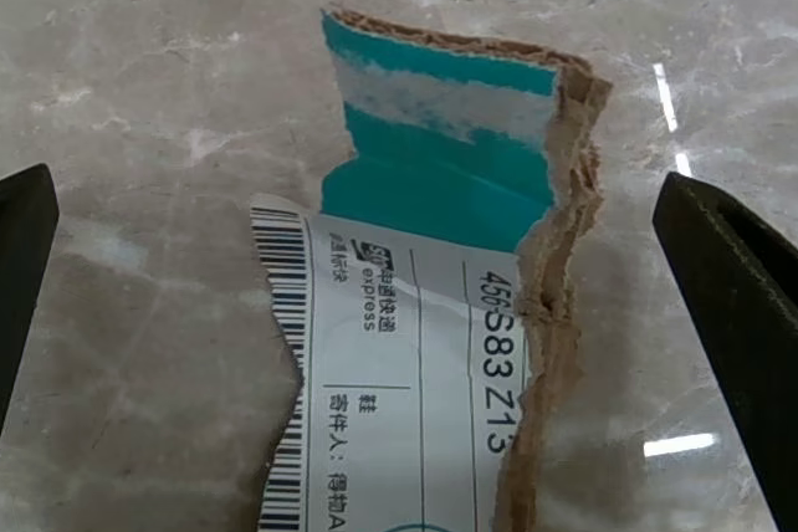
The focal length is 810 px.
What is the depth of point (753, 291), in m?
0.098
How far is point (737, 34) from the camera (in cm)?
16.9
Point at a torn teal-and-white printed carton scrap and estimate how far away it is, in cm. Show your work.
Location: (414, 371)
Edges: (277, 325), (571, 367)
Apparent size = sqrt((571 - 277)^2 + (367 - 325)^2) = 297 px
True size: about 5.5 cm
Depth = focal length * true size / apparent size = 810 * 5.5 / 297 = 15.0 cm
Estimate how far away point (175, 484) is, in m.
0.142
